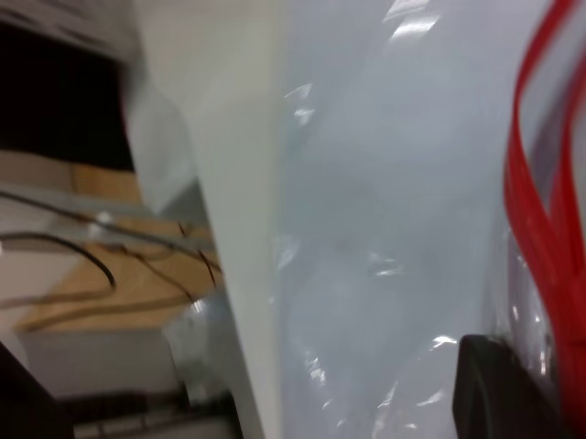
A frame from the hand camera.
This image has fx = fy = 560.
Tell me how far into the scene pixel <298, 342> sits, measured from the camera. approx. 0.287 m
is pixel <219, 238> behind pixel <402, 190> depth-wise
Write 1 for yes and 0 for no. 1
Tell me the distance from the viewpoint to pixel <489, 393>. approx. 0.098 m
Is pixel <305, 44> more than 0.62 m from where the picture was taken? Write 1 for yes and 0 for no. 0
